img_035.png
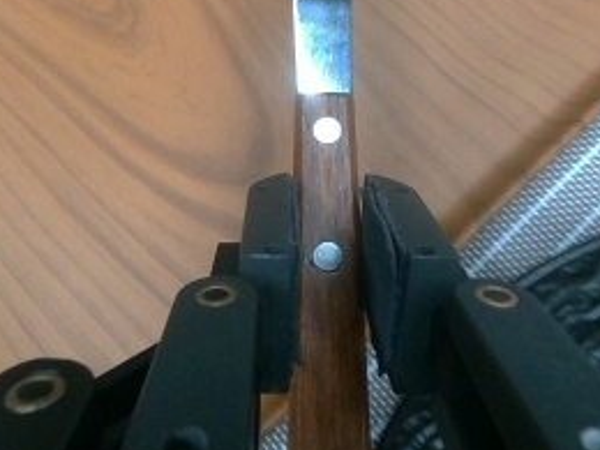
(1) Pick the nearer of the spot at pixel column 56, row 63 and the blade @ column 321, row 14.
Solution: The blade @ column 321, row 14.
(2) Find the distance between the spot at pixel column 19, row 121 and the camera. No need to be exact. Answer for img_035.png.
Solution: ~157 millimeters.
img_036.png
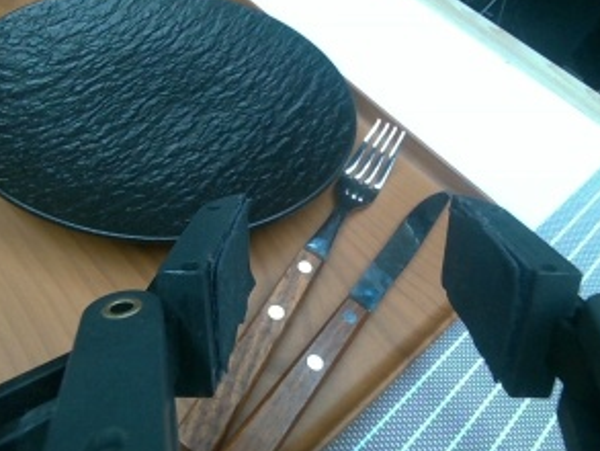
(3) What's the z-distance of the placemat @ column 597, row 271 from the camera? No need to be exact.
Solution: ~255 millimeters.
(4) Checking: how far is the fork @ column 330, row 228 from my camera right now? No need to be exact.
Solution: ~228 millimeters.
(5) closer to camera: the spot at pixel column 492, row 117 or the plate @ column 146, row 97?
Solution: The plate @ column 146, row 97.
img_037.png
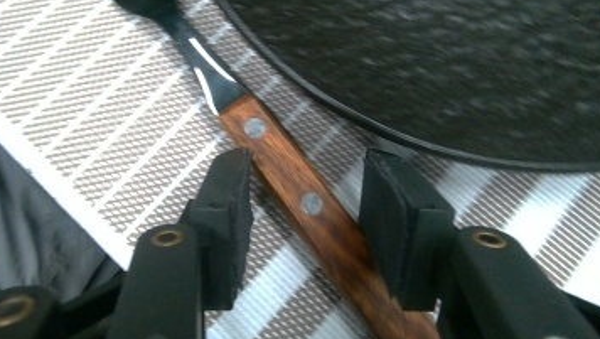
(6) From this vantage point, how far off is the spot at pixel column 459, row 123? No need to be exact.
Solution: ~99 millimeters.
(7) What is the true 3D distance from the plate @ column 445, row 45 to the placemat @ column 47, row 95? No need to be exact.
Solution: ~126 millimeters.
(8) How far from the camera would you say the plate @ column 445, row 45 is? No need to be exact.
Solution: ~111 millimeters.
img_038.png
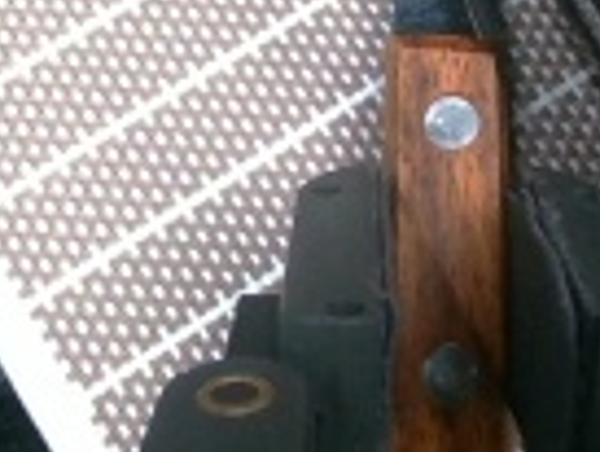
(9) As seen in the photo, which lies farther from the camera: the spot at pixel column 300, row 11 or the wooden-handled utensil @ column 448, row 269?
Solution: The spot at pixel column 300, row 11.
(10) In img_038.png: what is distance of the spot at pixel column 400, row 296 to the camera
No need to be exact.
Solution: ~90 millimeters.
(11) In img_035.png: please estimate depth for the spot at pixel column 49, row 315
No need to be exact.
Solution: ~147 millimeters.
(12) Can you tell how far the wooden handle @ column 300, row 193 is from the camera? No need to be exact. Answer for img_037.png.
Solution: ~92 millimeters.
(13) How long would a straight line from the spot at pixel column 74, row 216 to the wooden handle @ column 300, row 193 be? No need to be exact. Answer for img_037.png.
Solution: ~72 millimeters.
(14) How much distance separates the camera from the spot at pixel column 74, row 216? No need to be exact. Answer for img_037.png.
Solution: ~108 millimeters.
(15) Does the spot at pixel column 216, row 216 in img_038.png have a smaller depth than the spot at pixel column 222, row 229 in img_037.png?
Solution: Nope.
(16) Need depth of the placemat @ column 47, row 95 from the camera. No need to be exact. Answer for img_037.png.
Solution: ~115 millimeters.
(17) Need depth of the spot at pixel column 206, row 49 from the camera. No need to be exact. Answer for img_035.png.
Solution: ~158 millimeters.
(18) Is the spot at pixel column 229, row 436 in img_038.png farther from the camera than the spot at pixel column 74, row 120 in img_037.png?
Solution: Nope.
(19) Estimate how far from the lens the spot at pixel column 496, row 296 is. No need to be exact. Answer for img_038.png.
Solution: ~90 millimeters.
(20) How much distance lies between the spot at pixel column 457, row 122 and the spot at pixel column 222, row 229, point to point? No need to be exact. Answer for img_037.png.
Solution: ~68 millimeters.
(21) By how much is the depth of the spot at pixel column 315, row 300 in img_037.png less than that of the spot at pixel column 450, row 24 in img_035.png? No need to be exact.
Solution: 48 millimeters.
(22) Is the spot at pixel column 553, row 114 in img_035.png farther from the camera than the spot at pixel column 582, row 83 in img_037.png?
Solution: Yep.
